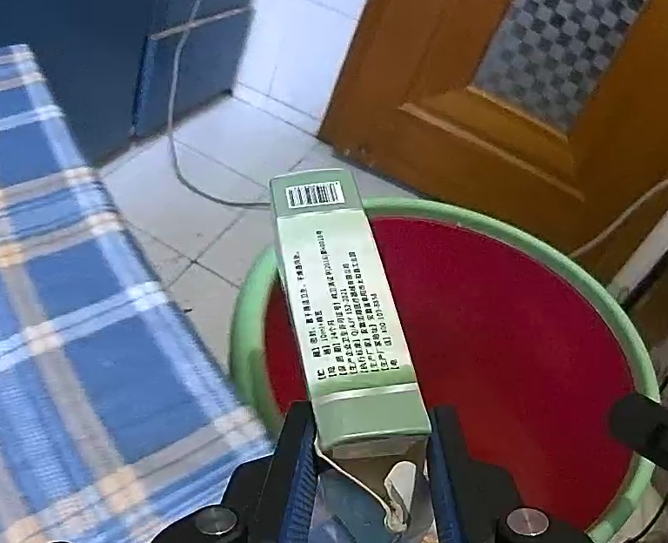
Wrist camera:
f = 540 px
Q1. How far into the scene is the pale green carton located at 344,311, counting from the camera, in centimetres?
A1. 13 cm

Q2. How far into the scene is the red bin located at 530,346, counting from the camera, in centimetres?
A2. 38 cm

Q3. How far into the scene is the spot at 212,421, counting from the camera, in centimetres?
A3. 18 cm

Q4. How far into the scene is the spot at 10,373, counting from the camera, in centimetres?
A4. 17 cm

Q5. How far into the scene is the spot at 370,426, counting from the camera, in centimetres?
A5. 11 cm

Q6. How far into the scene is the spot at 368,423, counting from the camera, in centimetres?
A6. 11 cm

